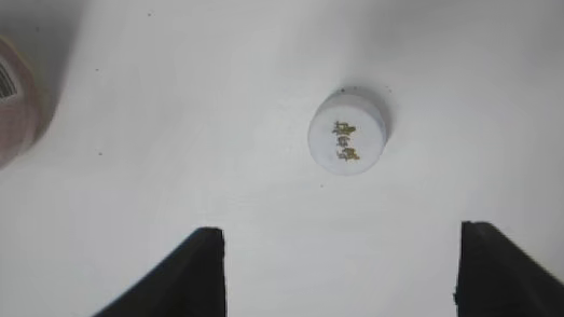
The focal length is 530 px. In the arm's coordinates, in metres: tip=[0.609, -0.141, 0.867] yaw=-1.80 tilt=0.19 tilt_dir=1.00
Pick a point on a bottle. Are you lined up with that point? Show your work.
Bottle: pixel (23, 101)
Where the gripper would land: (377, 146)
Error right in the image ≈ -0.135 m
Error up in the image ≈ 0.013 m
Image right, in the arm's axes = (cos(yaw), sin(yaw)) = (cos(-1.80), sin(-1.80)) = (-0.227, -0.974)
Image up, in the arm's axes = (-sin(yaw), cos(yaw)) = (0.974, -0.227)
Move = error right * image right + error up * image up = -0.135 * (-0.227, -0.974) + 0.013 * (0.974, -0.227) = (0.043, 0.129) m
Goal = tip + move = (0.609, -0.141) + (0.043, 0.129) = (0.652, -0.012) m
Length of the move = sqrt(0.043^2 + 0.129^2) = 0.136 m
Lined up (within 0.02 m)? 0.136 >= 0.02, so no
